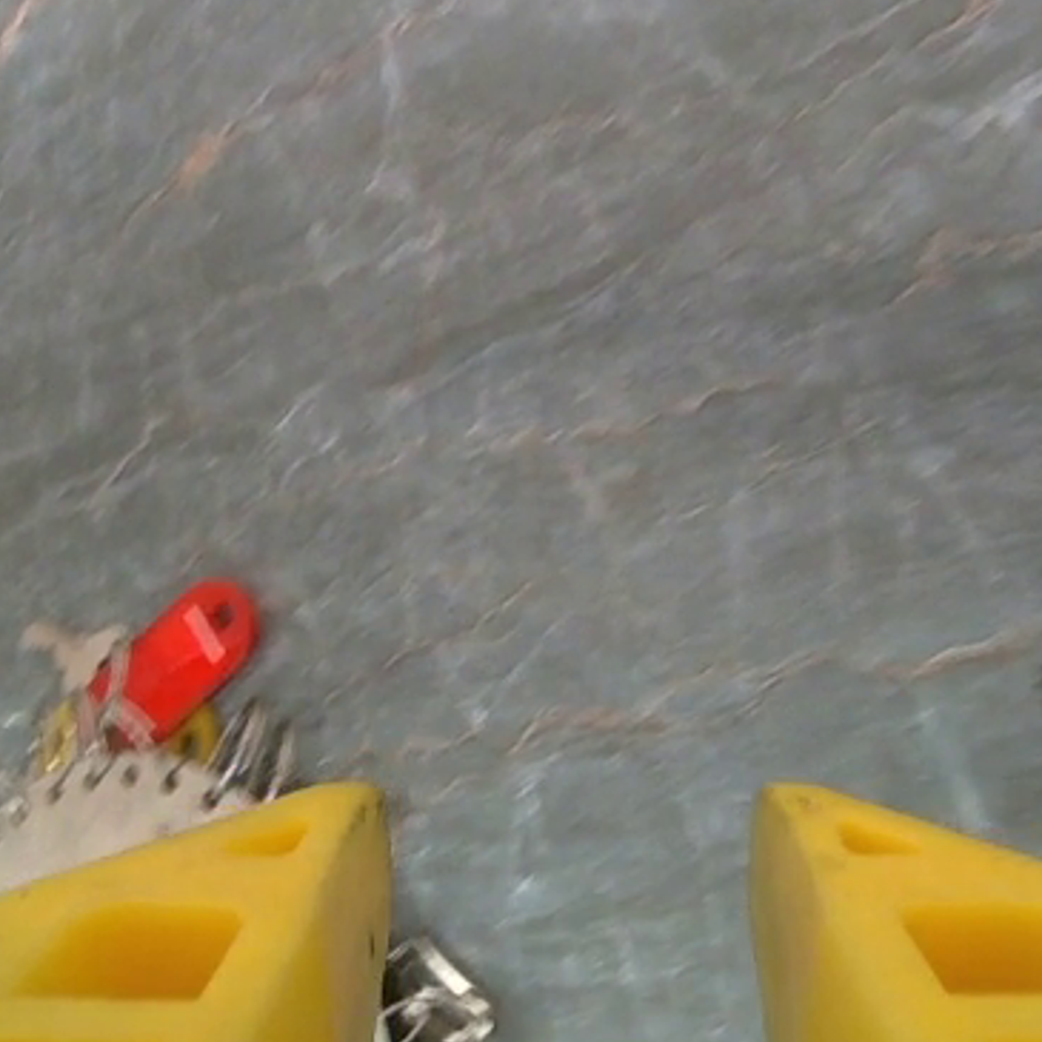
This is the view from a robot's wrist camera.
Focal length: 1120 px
width of the red tag at pixel <204, 635>:
0.020 metres
length estimate for the red tag at pixel <204, 635>:
0.035 metres
